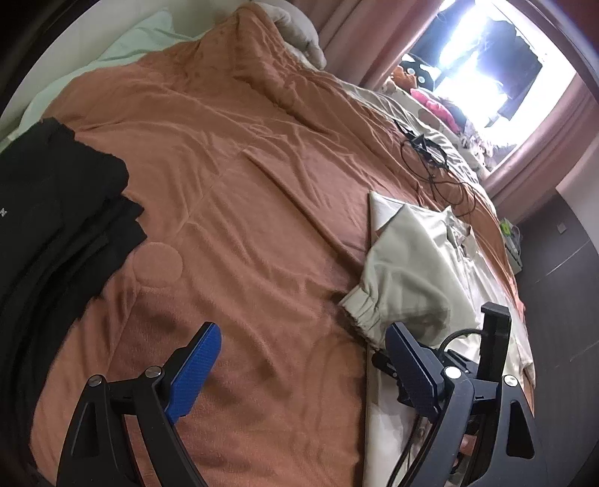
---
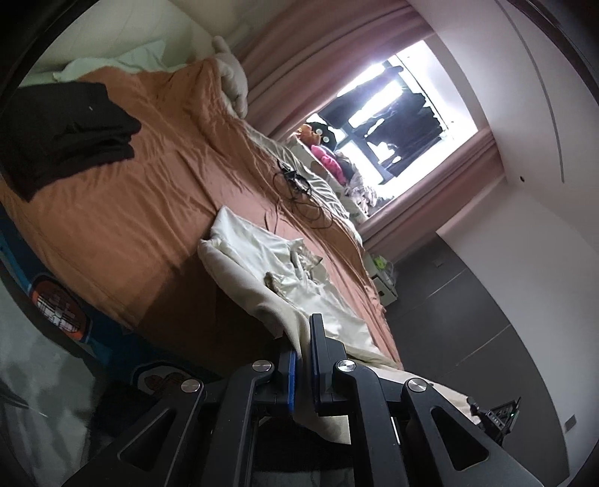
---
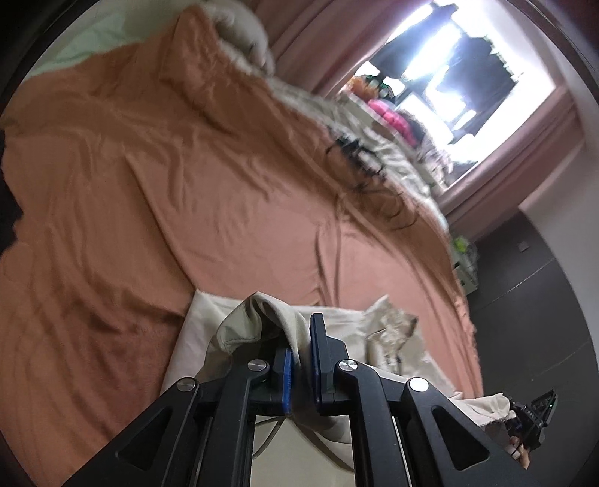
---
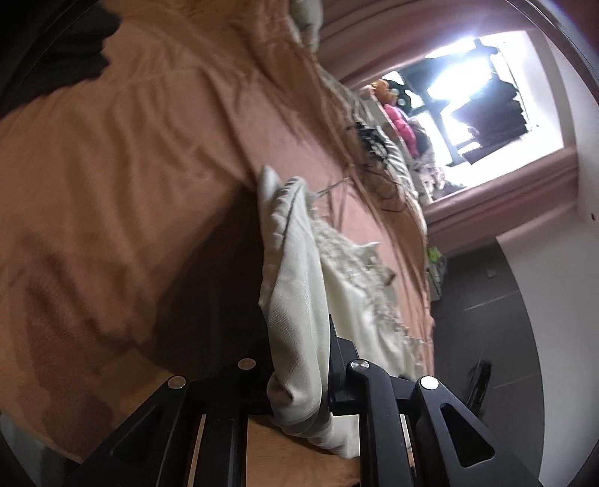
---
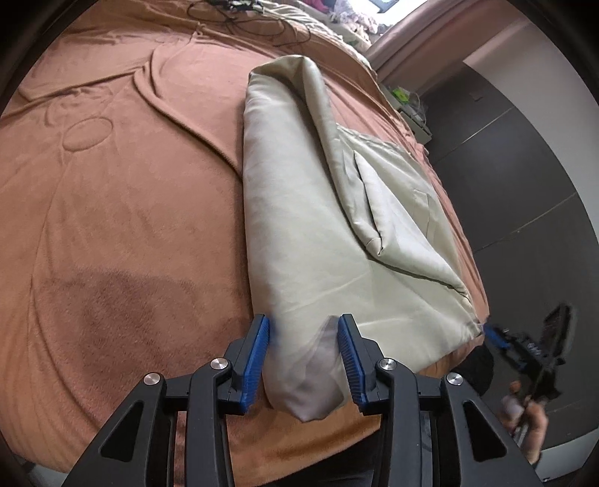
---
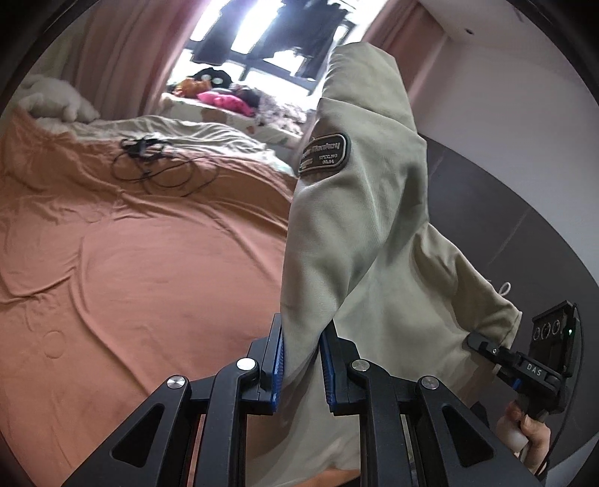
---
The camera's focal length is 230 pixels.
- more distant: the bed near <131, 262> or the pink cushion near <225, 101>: The pink cushion.
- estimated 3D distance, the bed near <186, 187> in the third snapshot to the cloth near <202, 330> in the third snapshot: 24 cm.
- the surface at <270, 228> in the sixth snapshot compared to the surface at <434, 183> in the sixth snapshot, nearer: The surface at <270, 228> in the sixth snapshot.
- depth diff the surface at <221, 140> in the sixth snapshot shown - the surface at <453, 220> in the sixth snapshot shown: -19 cm.
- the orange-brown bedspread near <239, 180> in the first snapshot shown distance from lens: 31 cm.
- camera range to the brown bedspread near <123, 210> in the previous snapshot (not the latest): 12 cm.
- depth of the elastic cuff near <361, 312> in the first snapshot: 23 cm.
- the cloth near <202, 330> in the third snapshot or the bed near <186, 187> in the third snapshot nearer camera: The cloth.
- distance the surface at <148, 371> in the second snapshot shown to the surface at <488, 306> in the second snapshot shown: 209 cm.
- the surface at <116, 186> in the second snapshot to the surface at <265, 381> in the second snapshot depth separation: 23 cm.
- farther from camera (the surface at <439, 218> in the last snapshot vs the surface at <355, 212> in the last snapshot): The surface at <439, 218> in the last snapshot.
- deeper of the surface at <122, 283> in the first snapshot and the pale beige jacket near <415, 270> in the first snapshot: The pale beige jacket near <415, 270> in the first snapshot.
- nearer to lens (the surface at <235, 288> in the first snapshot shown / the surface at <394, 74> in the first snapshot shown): The surface at <235, 288> in the first snapshot shown.
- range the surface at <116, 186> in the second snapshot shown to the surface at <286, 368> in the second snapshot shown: 44 cm.
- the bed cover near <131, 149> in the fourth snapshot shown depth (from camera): 16 cm.
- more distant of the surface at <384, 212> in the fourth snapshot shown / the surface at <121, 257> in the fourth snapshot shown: The surface at <384, 212> in the fourth snapshot shown.
